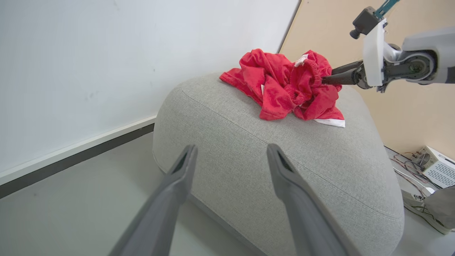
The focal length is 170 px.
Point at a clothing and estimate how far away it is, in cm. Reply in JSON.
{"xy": [282, 83], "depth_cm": 35.7}
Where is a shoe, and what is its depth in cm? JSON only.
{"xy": [413, 200], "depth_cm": 78.0}
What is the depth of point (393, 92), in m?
1.188
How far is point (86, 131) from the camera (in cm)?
48.4
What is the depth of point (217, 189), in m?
0.366
